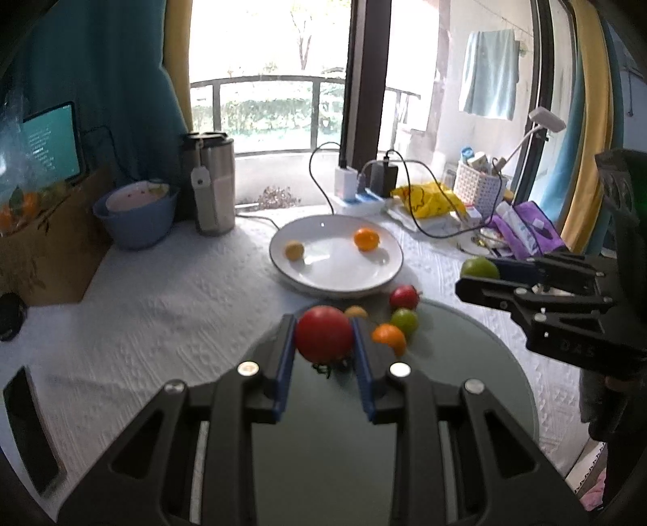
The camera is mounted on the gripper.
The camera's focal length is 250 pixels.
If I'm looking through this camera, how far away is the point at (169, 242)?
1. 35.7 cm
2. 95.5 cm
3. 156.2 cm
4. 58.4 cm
1

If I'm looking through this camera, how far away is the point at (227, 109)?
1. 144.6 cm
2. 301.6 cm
1

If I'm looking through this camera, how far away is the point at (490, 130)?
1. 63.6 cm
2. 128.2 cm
2

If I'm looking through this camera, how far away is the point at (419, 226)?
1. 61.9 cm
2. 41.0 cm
2

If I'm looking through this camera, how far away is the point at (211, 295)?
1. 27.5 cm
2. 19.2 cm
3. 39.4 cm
1

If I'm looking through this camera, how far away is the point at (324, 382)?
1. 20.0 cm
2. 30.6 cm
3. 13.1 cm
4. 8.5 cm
1

